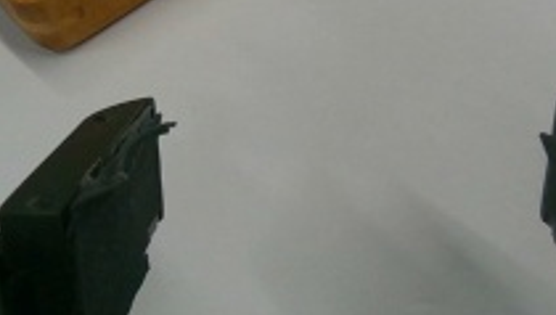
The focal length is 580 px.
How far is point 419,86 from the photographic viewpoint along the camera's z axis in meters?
0.150

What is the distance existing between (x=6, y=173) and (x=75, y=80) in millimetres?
30

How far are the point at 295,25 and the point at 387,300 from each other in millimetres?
81

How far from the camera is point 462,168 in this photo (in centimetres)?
13.8

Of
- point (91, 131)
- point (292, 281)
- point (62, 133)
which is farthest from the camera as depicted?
point (62, 133)

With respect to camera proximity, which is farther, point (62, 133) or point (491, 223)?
point (62, 133)

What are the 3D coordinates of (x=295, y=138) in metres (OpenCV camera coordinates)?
(0.004, -0.005, 0.146)

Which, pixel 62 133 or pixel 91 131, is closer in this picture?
pixel 91 131

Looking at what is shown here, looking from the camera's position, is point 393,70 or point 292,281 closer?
point 292,281

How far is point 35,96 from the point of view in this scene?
15.9 cm

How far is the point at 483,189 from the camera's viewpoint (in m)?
0.135

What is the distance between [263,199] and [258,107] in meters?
0.026

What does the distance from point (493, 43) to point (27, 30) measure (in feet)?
0.425

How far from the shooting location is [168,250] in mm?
135

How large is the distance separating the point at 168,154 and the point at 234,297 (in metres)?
0.040

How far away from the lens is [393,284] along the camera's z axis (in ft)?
0.417

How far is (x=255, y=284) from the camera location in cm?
13.0

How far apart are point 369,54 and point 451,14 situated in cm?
2.8

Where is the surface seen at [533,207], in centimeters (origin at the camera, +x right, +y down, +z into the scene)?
(5.9, 1.2, 13.2)

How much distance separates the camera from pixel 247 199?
5.49 inches

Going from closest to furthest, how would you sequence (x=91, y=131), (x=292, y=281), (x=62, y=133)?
1. (x=91, y=131)
2. (x=292, y=281)
3. (x=62, y=133)

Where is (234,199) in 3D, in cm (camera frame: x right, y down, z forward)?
(-1.0, 1.0, 14.0)

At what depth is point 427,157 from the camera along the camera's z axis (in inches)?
5.52
